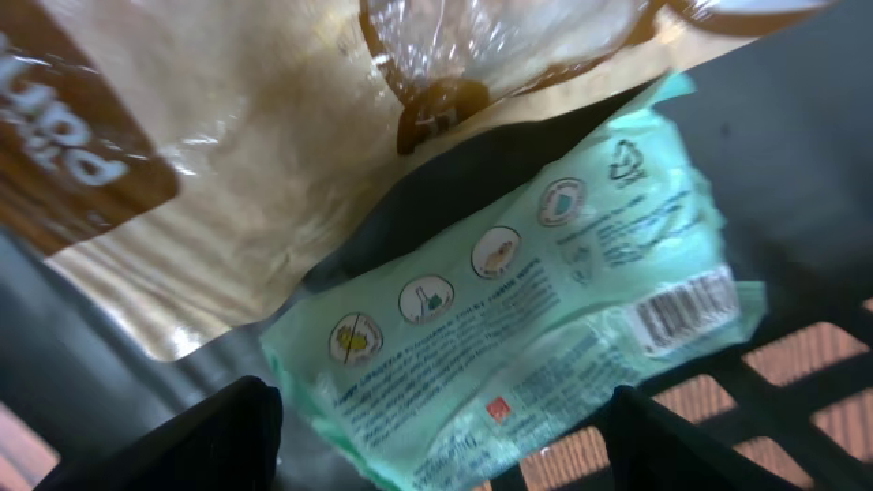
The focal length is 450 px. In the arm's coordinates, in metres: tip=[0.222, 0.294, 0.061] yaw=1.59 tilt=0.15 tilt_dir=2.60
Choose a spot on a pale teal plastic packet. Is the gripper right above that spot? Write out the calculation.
Pale teal plastic packet: pixel (453, 356)
Spot straight below the gripper: (429, 362)
Gap right in the image ≈ 0.006 m
Gap up in the image ≈ 0.000 m
Image right, in the arm's axes = (cos(yaw), sin(yaw)) = (cos(1.59), sin(1.59)) = (-0.019, 1.000)
Image up, in the arm's axes = (-sin(yaw), cos(yaw)) = (-1.000, -0.019)
Move = gap right × image right + gap up × image up = 0.006 × (-0.019, 1.000) + 0.000 × (-1.000, -0.019) = (0.000, 0.006) m
Goal = tip + move = (0.222, 0.294) + (0.000, 0.006) = (0.222, 0.300) m
Distance to move = √(0.000² + 0.006²) = 0.006 m
Lined up (within 0.02 m)? 0.006 < 0.02, so yes
